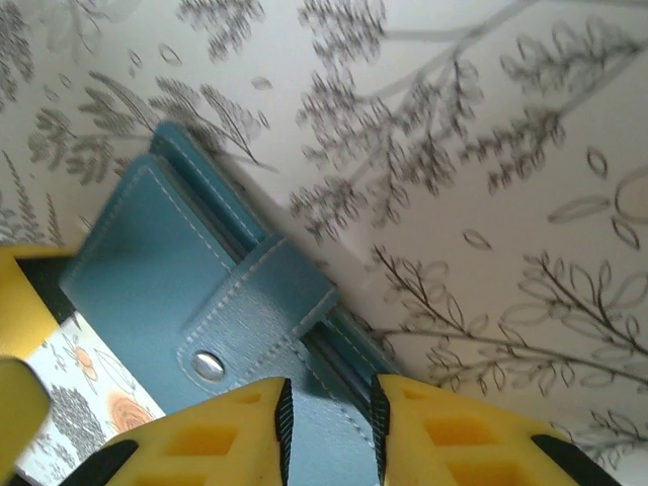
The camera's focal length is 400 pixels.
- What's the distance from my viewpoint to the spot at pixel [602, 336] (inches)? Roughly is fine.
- 3 in
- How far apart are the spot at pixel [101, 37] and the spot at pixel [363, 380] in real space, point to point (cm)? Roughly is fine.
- 12 cm
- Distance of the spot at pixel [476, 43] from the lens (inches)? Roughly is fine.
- 3 in
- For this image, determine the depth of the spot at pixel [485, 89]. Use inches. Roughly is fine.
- 3 in
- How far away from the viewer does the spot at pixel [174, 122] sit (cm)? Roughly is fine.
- 11 cm
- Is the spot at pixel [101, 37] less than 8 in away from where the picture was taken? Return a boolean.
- true
